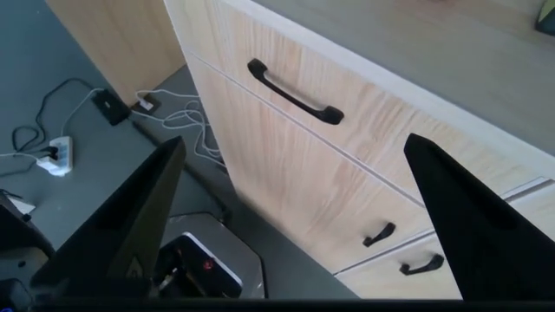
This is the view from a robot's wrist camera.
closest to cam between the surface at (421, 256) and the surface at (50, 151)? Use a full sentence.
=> Measured from the camera, the closer of the surface at (421, 256) and the surface at (50, 151) is the surface at (421, 256).
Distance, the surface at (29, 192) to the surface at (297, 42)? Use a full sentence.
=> In the real scene, the surface at (29, 192) and the surface at (297, 42) are separated by 153.2 centimeters, point to point.
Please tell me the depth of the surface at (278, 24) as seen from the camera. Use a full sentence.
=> Seen from the camera, the surface at (278, 24) lies at a depth of 26.1 centimeters.
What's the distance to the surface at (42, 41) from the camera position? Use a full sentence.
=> The surface at (42, 41) appears at a camera distance of 162.9 centimeters.
